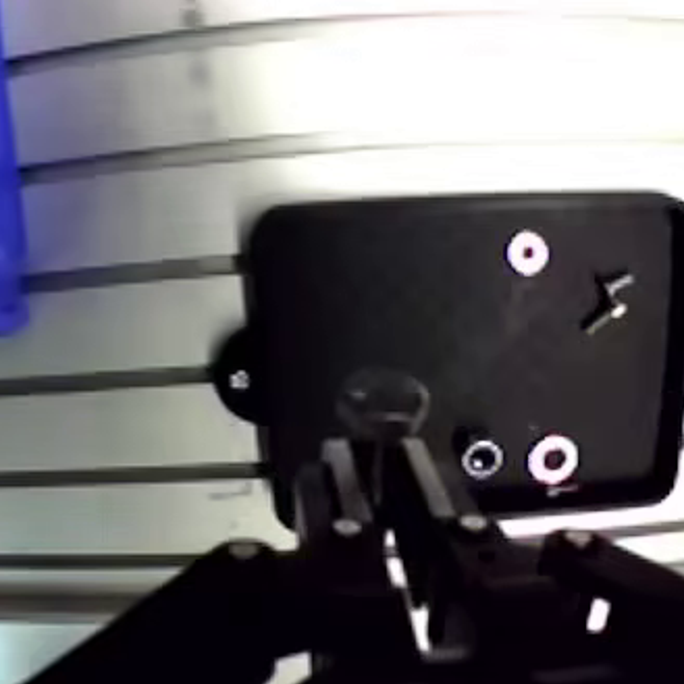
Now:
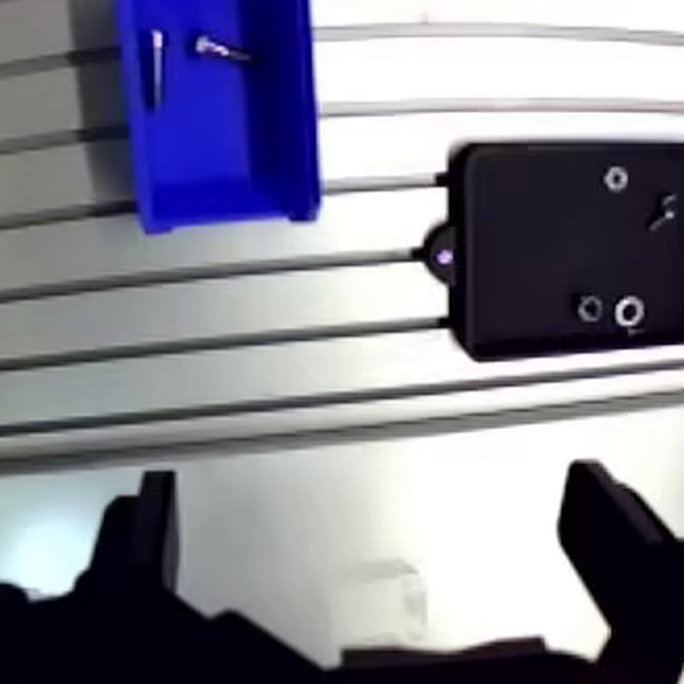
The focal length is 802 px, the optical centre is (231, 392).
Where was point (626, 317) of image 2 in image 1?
[549, 467]
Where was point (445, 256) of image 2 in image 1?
[241, 379]
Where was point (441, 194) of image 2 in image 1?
[234, 285]
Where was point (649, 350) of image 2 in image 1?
[586, 514]
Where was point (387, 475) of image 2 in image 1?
hidden
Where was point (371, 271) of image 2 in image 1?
[140, 397]
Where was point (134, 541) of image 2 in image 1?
on the gripper
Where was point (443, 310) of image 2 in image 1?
[252, 454]
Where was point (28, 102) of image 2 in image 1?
out of view
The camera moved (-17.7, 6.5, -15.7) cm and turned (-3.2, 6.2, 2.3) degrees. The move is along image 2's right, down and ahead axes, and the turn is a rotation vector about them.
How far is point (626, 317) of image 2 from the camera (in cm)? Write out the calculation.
Same point in image 1: (549, 467)
Lens distortion: too large to triangulate
Depth ≈ 53.5 cm
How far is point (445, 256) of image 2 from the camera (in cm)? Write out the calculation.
Same point in image 1: (241, 379)
Lens distortion: too large to triangulate
Depth ≈ 51.3 cm
